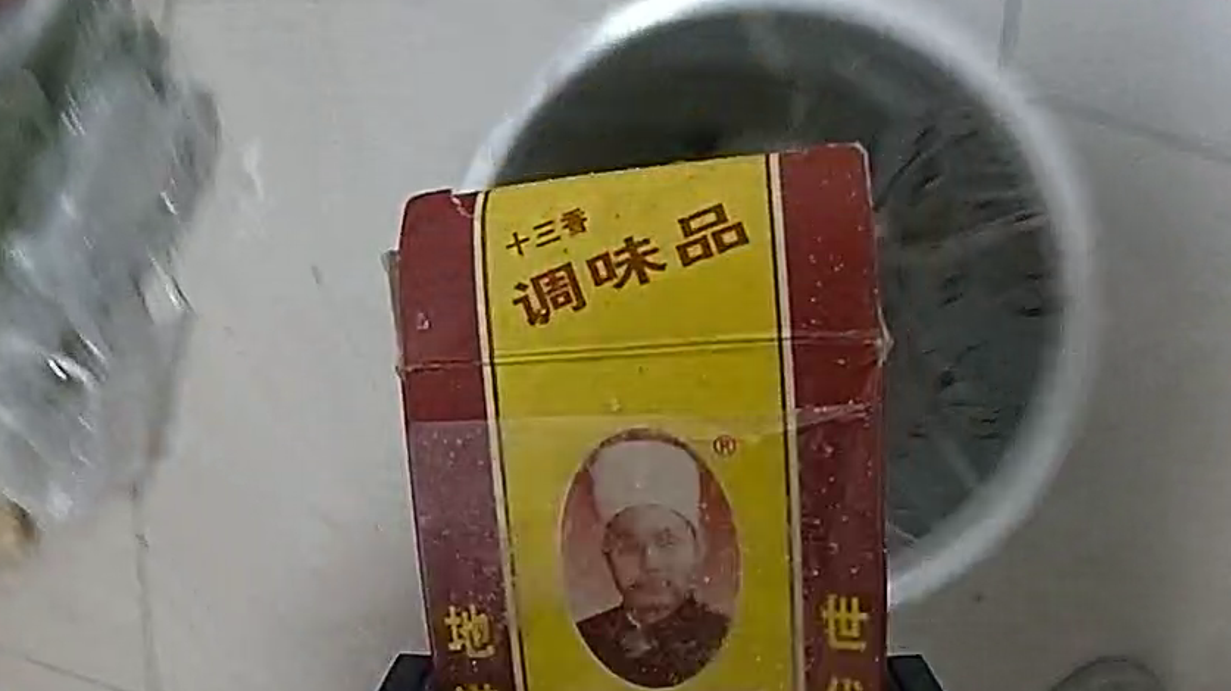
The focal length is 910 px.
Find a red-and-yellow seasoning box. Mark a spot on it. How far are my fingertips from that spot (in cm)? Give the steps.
Where the fingertips would meet: pixel (665, 669), depth ≈ 13.1 cm
Red-and-yellow seasoning box: pixel (644, 428), depth ≈ 10.7 cm
Ahead = object depth - fingertip depth = 10.7 - 13.1 = -2.4 cm
Right of the fingertips ≈ -0.2 cm
Down from the fingertips ≈ -3.5 cm
Straight-line distance = √(ahead² + right² + down²) = √((-2.4)² + (-0.2)² + (-3.5)²) = 4.2 cm
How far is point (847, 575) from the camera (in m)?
0.104
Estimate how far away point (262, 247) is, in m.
0.573
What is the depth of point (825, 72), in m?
0.338
